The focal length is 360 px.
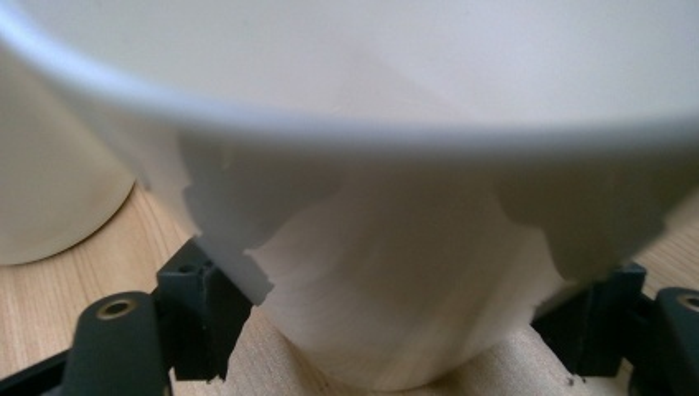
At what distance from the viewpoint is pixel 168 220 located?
137mm

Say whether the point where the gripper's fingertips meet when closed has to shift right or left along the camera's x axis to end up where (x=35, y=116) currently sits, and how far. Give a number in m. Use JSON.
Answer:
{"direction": "left", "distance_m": 0.097}

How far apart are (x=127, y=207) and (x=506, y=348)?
14.5 cm

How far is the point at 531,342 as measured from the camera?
0.341ft

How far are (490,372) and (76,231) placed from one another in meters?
0.146

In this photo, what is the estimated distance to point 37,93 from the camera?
95mm

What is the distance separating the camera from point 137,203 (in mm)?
142

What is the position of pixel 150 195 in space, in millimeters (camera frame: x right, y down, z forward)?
(-80, -1, 143)

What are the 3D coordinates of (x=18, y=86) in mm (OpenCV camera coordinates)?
(-88, -30, 95)

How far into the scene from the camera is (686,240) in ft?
0.390

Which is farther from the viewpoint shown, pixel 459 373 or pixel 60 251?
pixel 60 251

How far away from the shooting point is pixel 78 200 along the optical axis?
0.123 meters

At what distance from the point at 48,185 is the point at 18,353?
54mm

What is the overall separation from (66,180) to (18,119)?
0.025m

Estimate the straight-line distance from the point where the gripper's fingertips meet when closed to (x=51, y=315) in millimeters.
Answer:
113

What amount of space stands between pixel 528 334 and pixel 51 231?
158 mm

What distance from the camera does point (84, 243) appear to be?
0.134m

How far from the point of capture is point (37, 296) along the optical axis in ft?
0.403

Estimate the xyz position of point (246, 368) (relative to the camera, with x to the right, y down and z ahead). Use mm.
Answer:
(-30, 51, 105)

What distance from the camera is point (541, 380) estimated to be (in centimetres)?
9.9

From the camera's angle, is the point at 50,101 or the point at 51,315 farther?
the point at 51,315

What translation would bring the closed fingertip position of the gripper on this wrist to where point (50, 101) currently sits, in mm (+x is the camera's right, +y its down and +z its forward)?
(-85, -31, -22)

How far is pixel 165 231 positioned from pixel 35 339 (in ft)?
0.163

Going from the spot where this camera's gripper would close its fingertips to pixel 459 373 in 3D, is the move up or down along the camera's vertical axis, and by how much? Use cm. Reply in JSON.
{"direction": "down", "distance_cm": 4.3}
